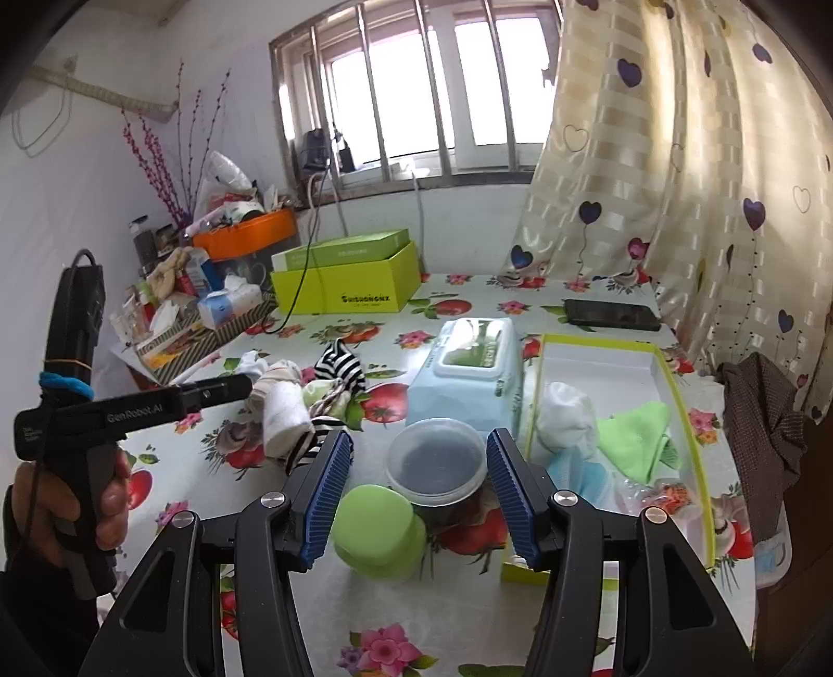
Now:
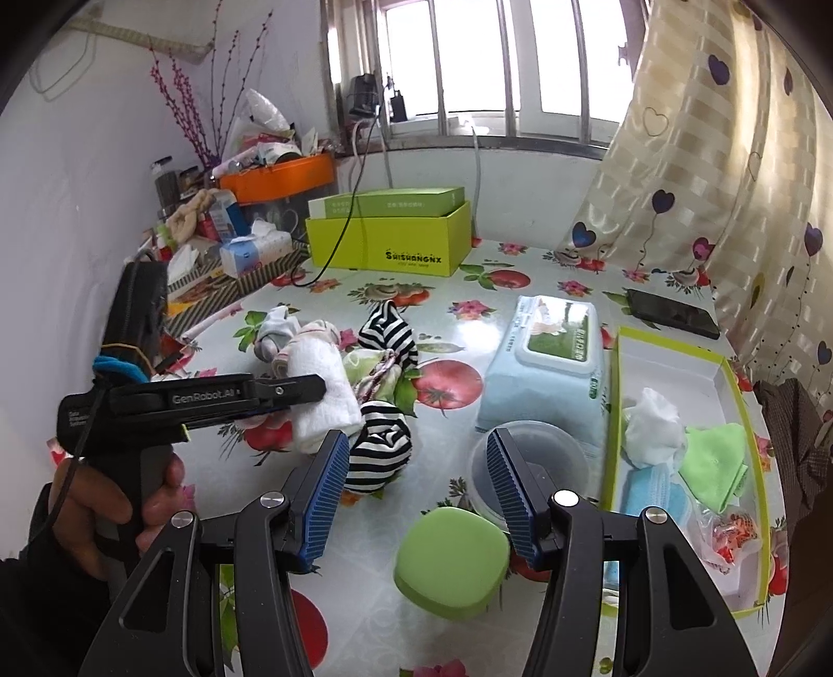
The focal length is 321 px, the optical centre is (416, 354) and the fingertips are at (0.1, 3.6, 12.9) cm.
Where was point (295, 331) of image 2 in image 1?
[264, 371]
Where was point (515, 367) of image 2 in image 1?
[432, 379]
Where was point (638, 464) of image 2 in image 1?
[554, 449]
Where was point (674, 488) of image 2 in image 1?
[591, 467]
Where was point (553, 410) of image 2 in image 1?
[465, 410]
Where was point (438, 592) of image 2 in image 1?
[369, 559]
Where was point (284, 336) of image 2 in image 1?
[255, 375]
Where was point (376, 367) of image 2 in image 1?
[327, 393]
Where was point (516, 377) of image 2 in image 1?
[433, 388]
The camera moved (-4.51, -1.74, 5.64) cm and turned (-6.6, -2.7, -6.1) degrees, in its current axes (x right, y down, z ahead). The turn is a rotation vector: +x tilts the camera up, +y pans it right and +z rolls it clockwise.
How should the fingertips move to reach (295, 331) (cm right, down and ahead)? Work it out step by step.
Match in image 1: (264, 371)
Lens distortion: too large to triangulate
Depth by eye ≈ 33.4 cm
Right of the camera ≈ -13.2 cm
Down from the camera ≈ -2.4 cm
Offset = (right, down, depth) − fingertips = (-13.2, -2.4, 33.4) − (0.1, 3.6, 12.9) = (-13.3, -6.0, 20.5) cm
Would the fingertips close on that exact spot? no
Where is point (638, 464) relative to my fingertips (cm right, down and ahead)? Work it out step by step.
Match in image 1: (554, 449)
Lens distortion: too large to triangulate
Depth by eye ≈ 17.7 cm
Right of the camera ≈ 15.7 cm
Down from the camera ≈ 7.8 cm
Offset = (right, down, depth) − fingertips = (15.7, 7.8, 17.7) − (0.1, 3.6, 12.9) = (15.6, 4.2, 4.8) cm
Would the fingertips close on that exact spot? no
